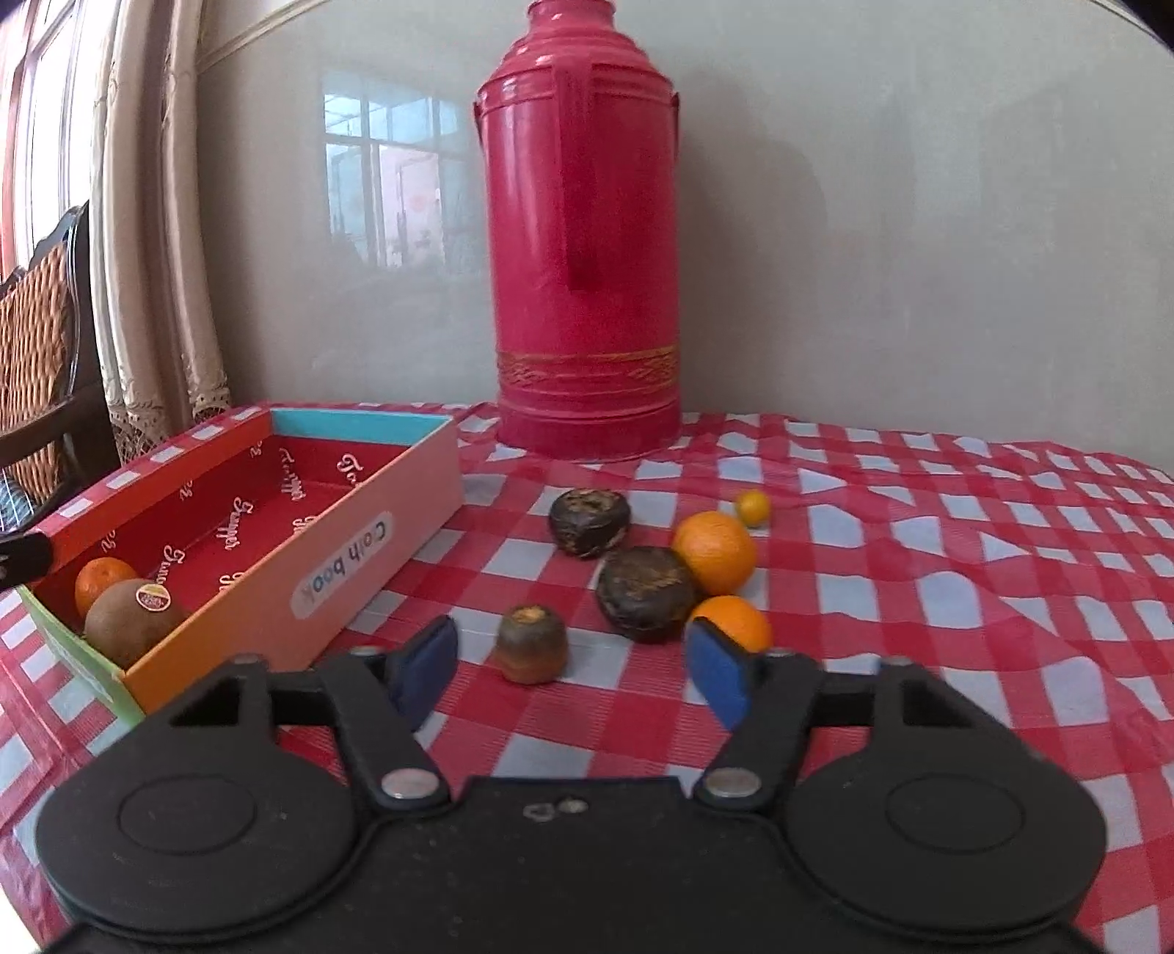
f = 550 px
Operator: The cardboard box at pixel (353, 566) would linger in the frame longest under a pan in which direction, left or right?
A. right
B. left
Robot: B
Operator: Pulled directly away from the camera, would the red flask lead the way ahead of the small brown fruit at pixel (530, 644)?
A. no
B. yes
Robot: B
